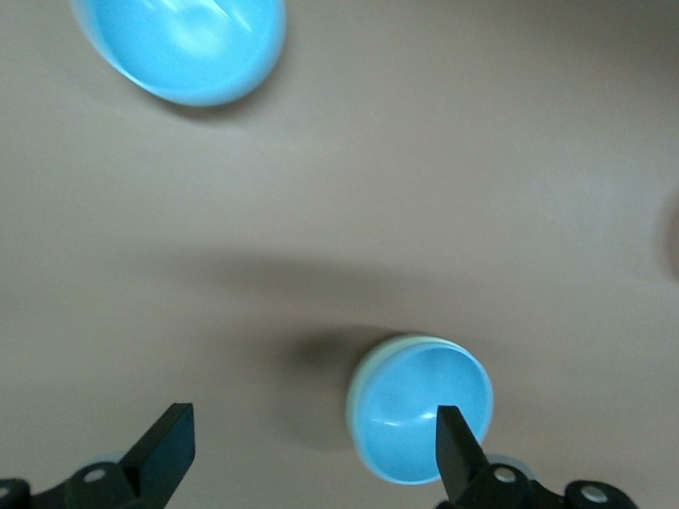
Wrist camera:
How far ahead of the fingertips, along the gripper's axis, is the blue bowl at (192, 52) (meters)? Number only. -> 0.185
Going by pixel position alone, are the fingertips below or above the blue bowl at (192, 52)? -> below
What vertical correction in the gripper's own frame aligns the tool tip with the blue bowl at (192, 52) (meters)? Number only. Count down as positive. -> -0.214
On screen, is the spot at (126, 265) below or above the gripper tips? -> above
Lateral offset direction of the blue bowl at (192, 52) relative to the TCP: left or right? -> left
